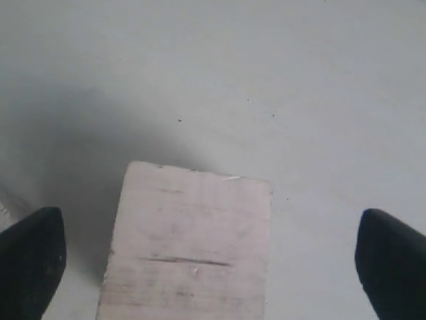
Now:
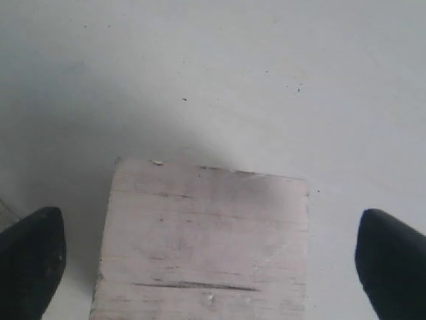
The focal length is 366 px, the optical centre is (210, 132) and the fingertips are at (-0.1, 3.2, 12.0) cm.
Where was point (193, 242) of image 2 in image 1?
[184, 227]
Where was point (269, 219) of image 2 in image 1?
[242, 211]
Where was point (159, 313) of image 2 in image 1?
[155, 281]
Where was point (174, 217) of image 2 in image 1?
[170, 208]
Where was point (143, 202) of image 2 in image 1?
[147, 196]
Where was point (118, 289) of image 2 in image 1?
[125, 261]
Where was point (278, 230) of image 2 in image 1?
[248, 219]
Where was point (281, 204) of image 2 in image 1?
[251, 199]
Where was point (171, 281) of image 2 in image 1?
[166, 257]
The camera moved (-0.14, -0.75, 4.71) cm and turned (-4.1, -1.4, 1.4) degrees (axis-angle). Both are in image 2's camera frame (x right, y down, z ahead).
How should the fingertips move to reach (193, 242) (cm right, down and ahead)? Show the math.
Match in image 1: (184, 227)
Lens distortion: small
Without the rotation = (184, 227) rotated by (4.1, 1.4, -1.4) degrees = (195, 200)
Shift in y = 200 - 242 = -42 px
Pixels from centre = 200 - 132 = 68 px
Depth = (focal length · move down - pixels from centre · move ahead) / shift = (366 · (-0.75) - 68 · 4.71) / (-42) = (-274.5 - 320.28) / (-42) = -594.78 / (-42) = 14.2 cm
Right of the camera = (x - centre x) · depth / focal length = (193 - 210) · 14.2 / 366 = -0.7 cm
Down from the camera = (y - centre y) · depth / focal length = (242 - 132) · 14.2 / 366 = 4.3 cm
Offset = (right, down, depth) - fingertips = (-0.7, 4.3, 14.2) - (-0.1, 3.2, 12.0) = (-0.6, 1.1, 2.2) cm
Would closing now pinch that exact spot? no
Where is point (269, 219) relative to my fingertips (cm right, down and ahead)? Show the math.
Match in image 1: (242, 211)
Lens distortion: small
Without the rotation = (242, 211) rotated by (4.1, 1.4, -1.4) degrees = (252, 183)
Shift in y = 183 - 219 = -36 px
Pixels from centre = 183 - 132 = 51 px
Depth = (focal length · move down - pixels from centre · move ahead) / shift = (366 · (-0.75) - 51 · 4.71) / (-36) = (-274.5 - 240.21) / (-36) = -514.71 / (-36) = 14.3 cm
Right of the camera = (x - centre x) · depth / focal length = (269 - 210) · 14.3 / 366 = 2.3 cm
Down from the camera = (y - centre y) · depth / focal length = (219 - 132) · 14.3 / 366 = 3.4 cm
Offset = (right, down, depth) - fingertips = (2.3, 3.4, 14.3) - (-0.1, 3.2, 12.0) = (2.4, 0.2, 2.3) cm
Would closing now pinch that exact spot? no
